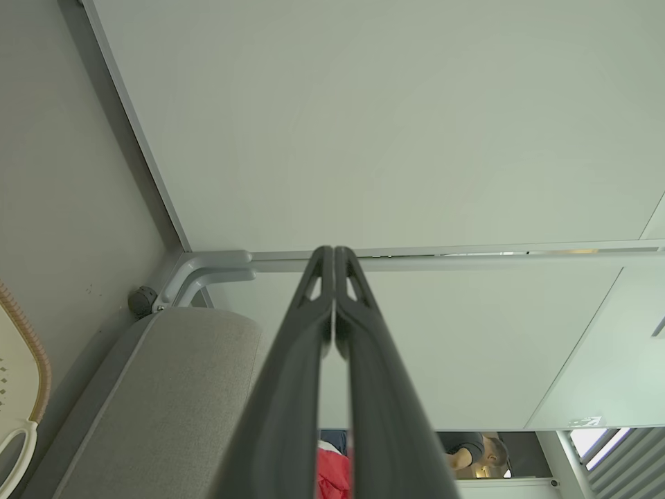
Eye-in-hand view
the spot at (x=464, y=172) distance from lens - 73.1 cm
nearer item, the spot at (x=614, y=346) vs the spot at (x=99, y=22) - the spot at (x=99, y=22)
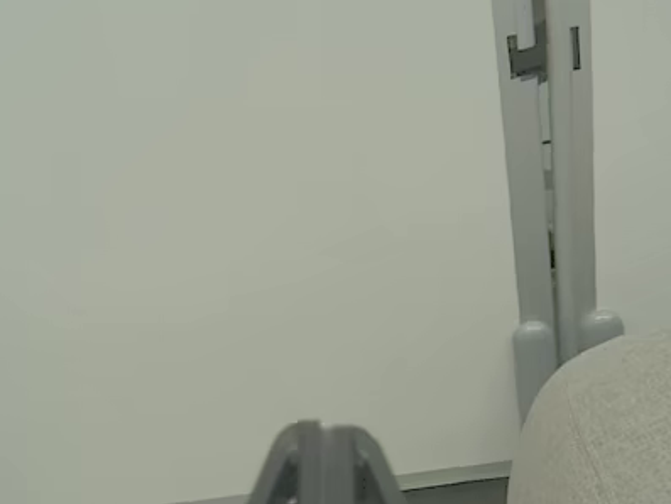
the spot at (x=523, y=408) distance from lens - 83.5 cm
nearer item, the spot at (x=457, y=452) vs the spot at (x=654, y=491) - the spot at (x=654, y=491)
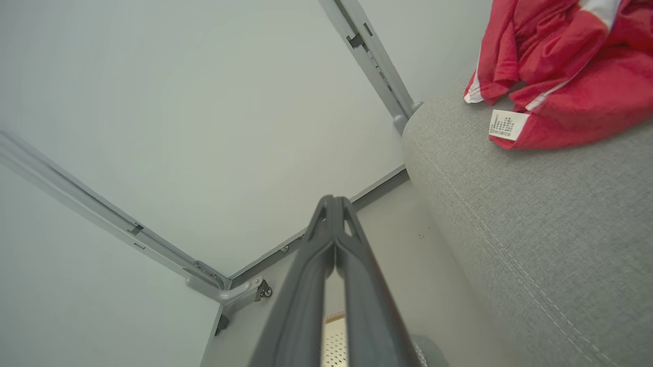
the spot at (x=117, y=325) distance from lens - 67.4 cm
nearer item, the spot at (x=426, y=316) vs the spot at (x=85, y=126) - the spot at (x=426, y=316)
